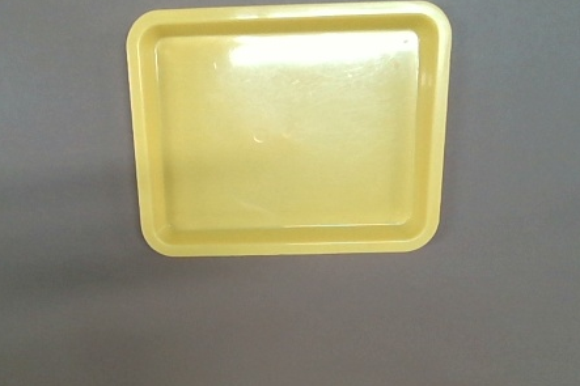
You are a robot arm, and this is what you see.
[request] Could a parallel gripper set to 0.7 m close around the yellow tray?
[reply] yes
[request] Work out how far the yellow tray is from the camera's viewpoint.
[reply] 0.563 m
